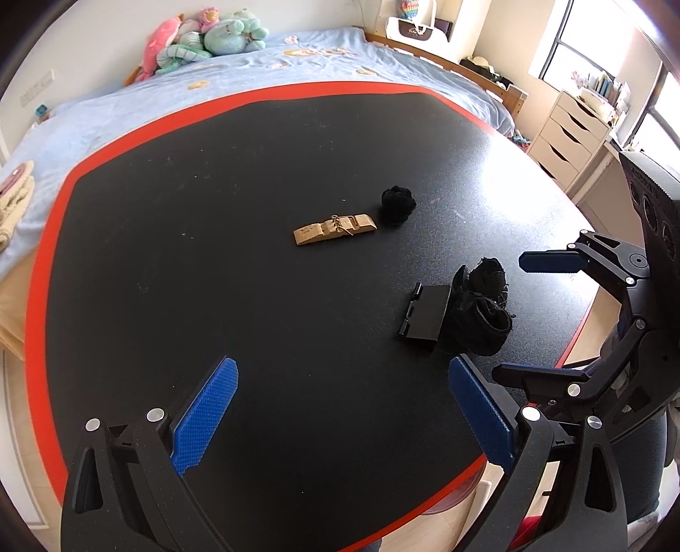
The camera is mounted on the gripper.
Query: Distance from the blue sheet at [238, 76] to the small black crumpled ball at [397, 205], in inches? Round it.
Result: Straight line: 29 in.
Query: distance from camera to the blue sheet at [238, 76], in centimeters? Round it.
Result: About 53 cm.
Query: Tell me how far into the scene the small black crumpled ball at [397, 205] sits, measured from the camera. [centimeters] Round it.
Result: Looks like 19 cm.
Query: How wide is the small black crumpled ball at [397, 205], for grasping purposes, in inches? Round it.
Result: 1 in or so.
